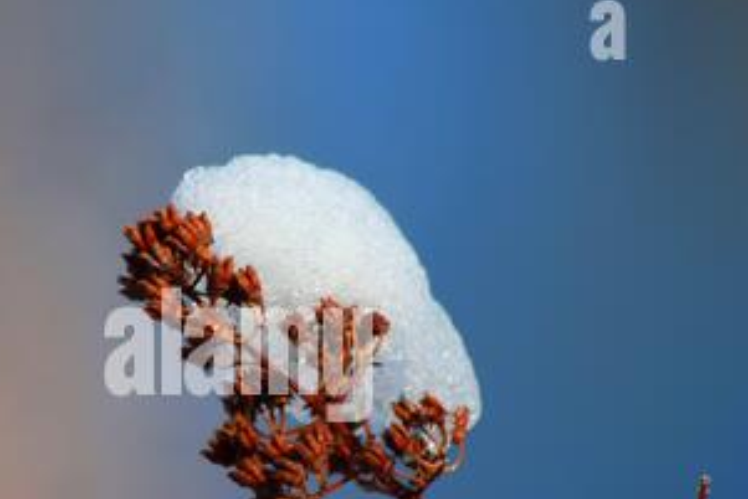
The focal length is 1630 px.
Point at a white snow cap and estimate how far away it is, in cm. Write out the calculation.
Position in the image: (336, 264)
Endpoints: (197, 167), (480, 405)
Apparent span = √((480 - 197)² + (405 - 167)²) = 370 px
True span ≈ 4.2 cm
Depth = focal length · true span / apparent span = 1630 · 4.2 / 370 = 18.5 cm
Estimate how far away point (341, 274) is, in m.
0.178
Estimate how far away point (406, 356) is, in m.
0.182
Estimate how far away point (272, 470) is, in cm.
16.8
